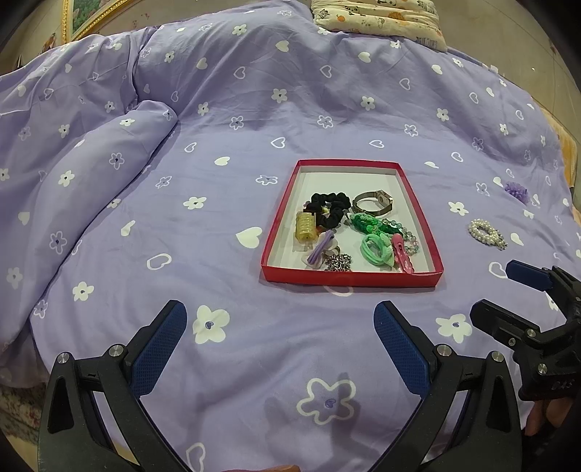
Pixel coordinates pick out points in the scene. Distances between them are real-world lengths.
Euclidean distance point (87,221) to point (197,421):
45 centimetres.
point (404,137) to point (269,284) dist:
52 centimetres.
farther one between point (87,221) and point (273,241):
Point (87,221).
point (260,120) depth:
53 centimetres.
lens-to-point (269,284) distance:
25 centimetres.
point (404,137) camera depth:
48 centimetres.
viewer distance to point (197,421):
14 centimetres.
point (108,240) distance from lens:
32 centimetres.
